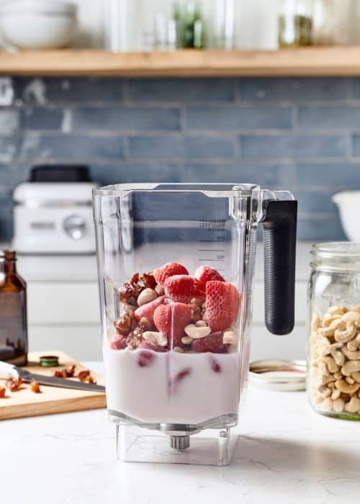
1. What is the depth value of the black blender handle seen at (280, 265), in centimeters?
100.5 centimeters
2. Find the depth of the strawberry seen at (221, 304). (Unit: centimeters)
93.7 centimeters
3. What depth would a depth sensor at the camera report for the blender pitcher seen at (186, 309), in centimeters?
93.1 centimeters
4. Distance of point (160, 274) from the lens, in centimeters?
95.1 centimeters
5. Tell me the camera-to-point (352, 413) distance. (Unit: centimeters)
105.7 centimeters
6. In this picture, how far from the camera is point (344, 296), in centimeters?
107.4 centimeters
